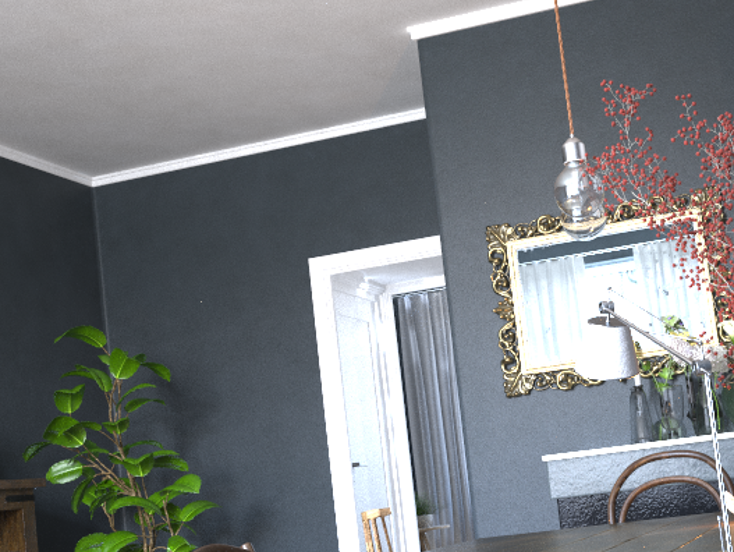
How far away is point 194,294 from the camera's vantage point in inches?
290

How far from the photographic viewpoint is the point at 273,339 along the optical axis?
281 inches

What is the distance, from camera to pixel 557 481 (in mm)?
4659

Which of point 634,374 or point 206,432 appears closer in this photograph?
point 634,374

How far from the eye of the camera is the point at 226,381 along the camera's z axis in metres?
7.22

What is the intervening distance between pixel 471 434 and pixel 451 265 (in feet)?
2.51

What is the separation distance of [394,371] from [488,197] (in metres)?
2.49

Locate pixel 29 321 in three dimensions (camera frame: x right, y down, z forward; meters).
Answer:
(-1.81, 0.25, 6.92)

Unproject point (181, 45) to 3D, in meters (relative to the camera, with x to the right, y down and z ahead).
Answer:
(-0.82, -1.02, 5.77)

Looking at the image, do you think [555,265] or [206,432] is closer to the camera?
[555,265]

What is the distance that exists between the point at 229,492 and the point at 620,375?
17.3 feet

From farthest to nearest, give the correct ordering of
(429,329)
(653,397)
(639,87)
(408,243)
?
(429,329) > (408,243) > (639,87) > (653,397)

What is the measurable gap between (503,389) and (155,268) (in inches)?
111

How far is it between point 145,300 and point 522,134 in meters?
2.90

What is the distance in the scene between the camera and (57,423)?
604cm

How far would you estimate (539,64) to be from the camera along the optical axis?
5549 millimetres

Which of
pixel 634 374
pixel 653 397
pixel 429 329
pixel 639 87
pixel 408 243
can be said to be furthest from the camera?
pixel 429 329

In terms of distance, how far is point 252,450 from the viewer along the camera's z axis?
7.10 m

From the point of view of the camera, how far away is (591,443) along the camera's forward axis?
5.23 metres

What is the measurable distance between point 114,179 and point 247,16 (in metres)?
2.43

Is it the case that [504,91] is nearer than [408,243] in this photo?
Yes

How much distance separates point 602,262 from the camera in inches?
209

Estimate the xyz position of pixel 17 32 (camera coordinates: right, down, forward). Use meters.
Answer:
(-1.45, -1.01, 5.49)
